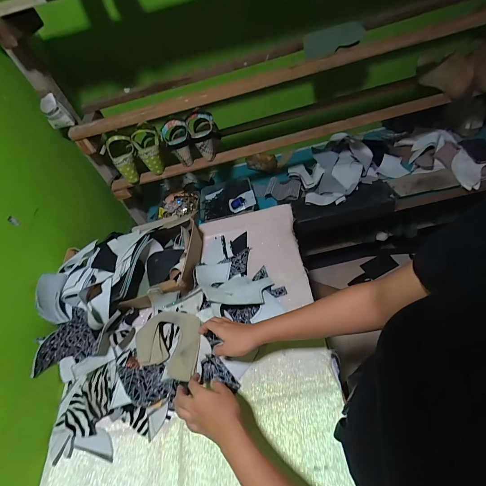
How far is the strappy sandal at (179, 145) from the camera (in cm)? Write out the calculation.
Endpoints: (176, 119), (186, 166)
Real span ~ 14.7 cm
Apparent span = sqrt((186 - 176)**2 + (166 - 119)**2) = 48 px
Focal length ~ 280 px
Depth = focal length * real span / apparent span = 280 * 14.7 / 48 = 85.8 cm
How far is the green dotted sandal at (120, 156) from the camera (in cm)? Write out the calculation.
Endpoints: (114, 134), (136, 183)
Real span ~ 16.4 cm
Apparent span = sqrt((136 - 114)**2 + (183 - 134)**2) = 54 px
Depth = focal length * real span / apparent span = 280 * 16.4 / 54 = 85.0 cm
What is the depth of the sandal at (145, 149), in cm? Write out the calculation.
Endpoints: (141, 128), (161, 174)
Real span ~ 15.4 cm
Apparent span = sqrt((161 - 141)**2 + (174 - 128)**2) = 50 px
Depth = focal length * real span / apparent span = 280 * 15.4 / 50 = 86.2 cm
